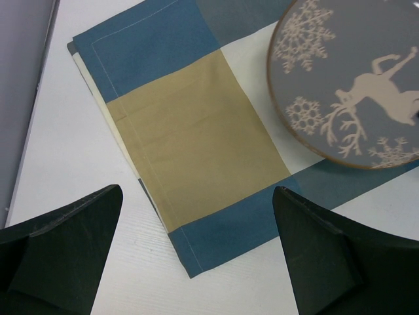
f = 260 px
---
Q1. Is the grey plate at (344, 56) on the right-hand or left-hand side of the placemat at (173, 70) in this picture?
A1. right

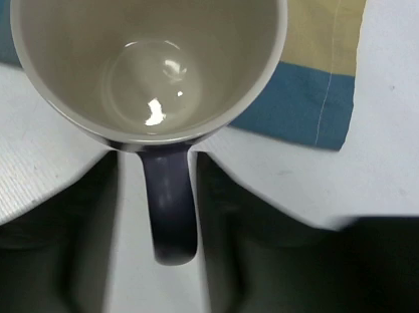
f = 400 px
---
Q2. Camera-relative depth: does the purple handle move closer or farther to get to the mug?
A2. farther

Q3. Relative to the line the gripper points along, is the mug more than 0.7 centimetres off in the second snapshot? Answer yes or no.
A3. yes

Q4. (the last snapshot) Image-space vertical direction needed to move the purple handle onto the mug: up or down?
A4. up

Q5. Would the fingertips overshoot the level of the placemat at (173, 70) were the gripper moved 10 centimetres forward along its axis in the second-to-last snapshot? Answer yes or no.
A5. no

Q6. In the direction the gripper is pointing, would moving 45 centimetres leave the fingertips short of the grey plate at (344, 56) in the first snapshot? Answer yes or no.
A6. no

